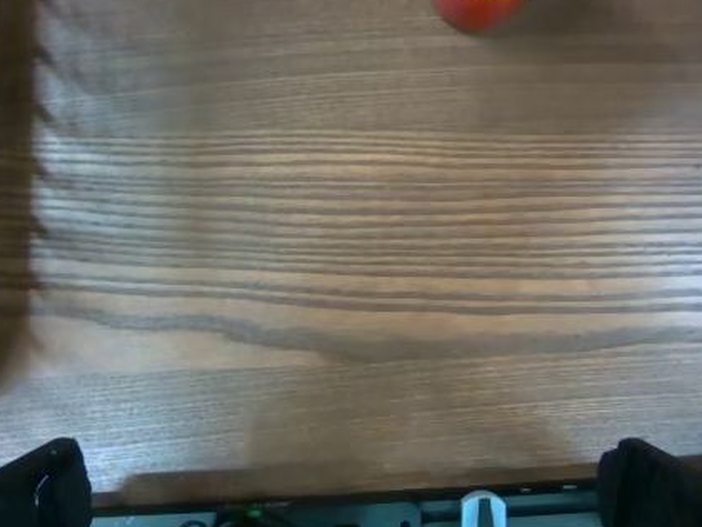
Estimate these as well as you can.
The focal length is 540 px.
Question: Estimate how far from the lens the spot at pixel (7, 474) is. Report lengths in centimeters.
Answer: 7.5 cm

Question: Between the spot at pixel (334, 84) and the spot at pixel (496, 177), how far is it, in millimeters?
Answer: 121 mm

